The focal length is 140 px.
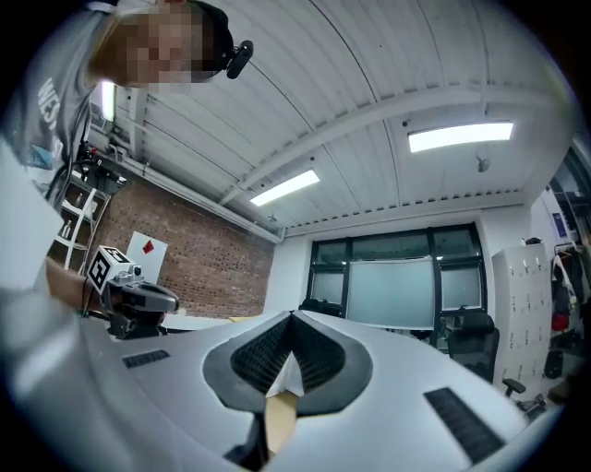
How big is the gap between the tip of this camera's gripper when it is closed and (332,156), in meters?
1.988

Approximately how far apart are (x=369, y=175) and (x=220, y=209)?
8.977 ft

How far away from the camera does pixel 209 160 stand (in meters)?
1.898

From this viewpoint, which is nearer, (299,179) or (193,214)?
(299,179)

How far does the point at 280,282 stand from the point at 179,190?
304.9 cm

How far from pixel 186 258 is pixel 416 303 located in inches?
171.08

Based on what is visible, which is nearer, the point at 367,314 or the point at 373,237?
the point at 367,314

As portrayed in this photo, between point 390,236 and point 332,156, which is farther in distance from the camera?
point 390,236

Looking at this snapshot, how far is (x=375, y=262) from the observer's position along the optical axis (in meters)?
2.629

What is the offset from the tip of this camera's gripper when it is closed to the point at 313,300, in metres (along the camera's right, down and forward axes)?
(0.407, 1.127, 2.547)

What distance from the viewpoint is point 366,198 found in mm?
2243

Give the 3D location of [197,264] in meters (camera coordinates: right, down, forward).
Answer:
(-1.936, 0.444, 2.473)

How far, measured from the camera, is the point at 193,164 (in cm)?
197.0

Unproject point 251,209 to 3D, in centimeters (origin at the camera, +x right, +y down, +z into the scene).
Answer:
(-100.1, -77.5, 322.1)

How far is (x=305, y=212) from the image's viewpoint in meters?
3.024

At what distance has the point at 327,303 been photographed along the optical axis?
113.63 inches

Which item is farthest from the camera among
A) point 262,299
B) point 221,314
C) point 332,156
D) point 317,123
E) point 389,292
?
point 262,299

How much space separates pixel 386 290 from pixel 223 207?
142.41 inches

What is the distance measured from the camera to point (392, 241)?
2.596 metres

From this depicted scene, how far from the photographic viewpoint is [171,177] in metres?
2.283

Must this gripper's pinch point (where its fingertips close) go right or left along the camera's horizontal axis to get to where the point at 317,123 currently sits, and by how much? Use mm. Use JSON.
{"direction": "right", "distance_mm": 266}

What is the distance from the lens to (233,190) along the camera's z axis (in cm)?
235.0

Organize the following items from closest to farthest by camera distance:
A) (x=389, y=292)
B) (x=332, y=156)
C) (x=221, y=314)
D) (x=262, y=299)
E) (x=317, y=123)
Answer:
(x=317, y=123) → (x=332, y=156) → (x=389, y=292) → (x=221, y=314) → (x=262, y=299)

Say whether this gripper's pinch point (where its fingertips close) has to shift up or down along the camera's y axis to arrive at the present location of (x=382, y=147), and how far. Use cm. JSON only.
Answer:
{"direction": "up", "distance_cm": 118.9}

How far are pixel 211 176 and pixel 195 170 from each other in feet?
1.065

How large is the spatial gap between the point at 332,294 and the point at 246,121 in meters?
3.413

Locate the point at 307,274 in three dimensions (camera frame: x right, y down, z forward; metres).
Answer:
(0.357, 0.797, 3.379)
